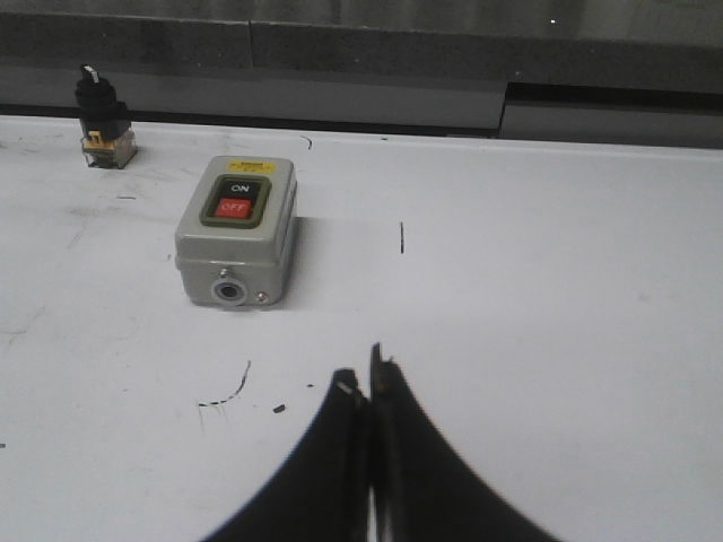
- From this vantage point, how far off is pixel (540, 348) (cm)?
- 31.3 cm.
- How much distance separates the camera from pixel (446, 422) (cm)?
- 27.2 cm.
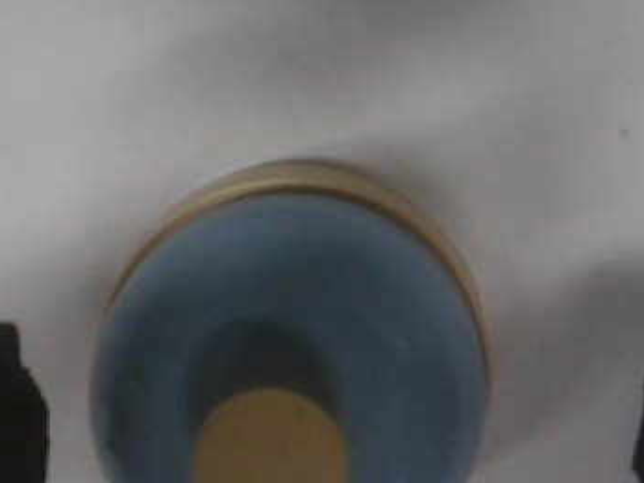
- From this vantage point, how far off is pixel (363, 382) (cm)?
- 11.6 cm.
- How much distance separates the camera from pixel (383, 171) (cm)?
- 14.7 cm.
